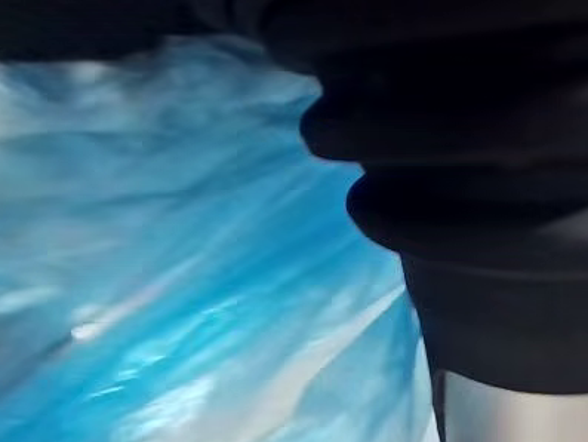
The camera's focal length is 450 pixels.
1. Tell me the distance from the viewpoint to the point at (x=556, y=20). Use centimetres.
10.9 cm
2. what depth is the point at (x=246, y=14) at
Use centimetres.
9.5 cm
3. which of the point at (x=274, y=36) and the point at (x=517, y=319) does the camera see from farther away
the point at (x=517, y=319)
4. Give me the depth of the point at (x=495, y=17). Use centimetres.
9.0 cm
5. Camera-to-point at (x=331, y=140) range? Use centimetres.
11.0 cm
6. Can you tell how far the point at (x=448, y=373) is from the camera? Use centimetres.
15.3 cm
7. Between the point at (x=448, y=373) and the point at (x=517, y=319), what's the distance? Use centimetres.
3.3 cm
